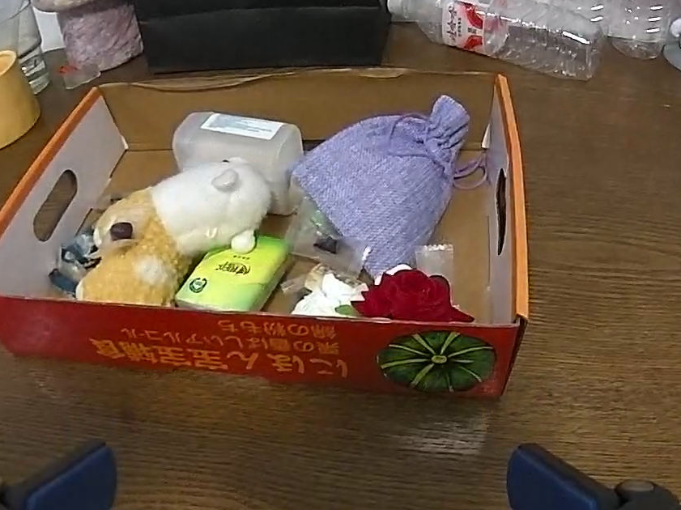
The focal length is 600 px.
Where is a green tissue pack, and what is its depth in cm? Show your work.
Position in the image: (236, 276)
Opposite edges: (190, 273), (283, 273)
Size in the image = 283 - 190 = 93 px
Physical size ≈ 5.7 cm
Distance from the camera = focal length * physical size / size in the image = 600 * 5.7 / 93 = 36.8 cm
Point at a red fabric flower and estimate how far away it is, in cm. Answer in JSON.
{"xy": [414, 296], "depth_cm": 31.3}
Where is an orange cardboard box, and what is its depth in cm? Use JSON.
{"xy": [231, 349], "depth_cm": 31.8}
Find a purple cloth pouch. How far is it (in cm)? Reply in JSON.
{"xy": [385, 183], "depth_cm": 36.7}
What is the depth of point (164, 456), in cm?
32.3
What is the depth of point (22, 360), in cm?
38.0
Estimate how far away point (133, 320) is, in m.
0.31
